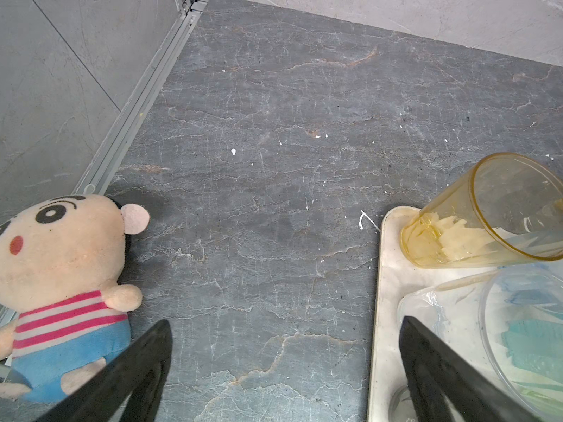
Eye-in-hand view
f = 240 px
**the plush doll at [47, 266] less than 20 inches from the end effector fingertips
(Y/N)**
Y.

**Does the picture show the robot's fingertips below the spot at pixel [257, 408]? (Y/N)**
N.

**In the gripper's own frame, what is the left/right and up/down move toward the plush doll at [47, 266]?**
Left 8.0 inches, down 1.8 inches.

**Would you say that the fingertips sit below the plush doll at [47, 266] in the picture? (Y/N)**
Y.

